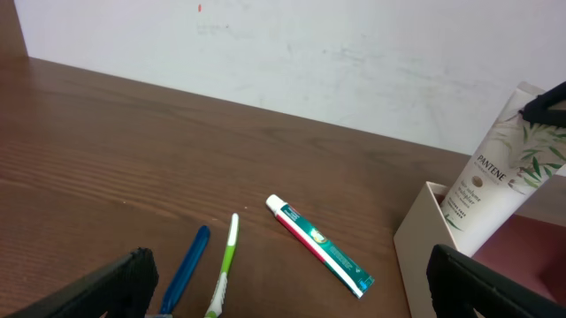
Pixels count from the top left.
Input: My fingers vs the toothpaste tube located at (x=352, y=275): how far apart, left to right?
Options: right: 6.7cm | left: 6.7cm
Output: right: 6.7cm
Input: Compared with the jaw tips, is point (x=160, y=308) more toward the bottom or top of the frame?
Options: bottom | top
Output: bottom
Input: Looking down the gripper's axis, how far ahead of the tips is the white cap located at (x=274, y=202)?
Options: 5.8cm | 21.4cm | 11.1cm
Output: 21.4cm
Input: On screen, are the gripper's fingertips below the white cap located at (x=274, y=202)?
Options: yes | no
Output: yes
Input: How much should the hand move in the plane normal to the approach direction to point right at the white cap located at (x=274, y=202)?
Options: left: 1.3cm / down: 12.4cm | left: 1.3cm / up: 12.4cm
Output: left: 1.3cm / down: 12.4cm
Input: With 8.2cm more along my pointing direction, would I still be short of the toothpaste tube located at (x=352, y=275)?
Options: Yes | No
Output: Yes
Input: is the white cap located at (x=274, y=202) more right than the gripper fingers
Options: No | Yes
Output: No
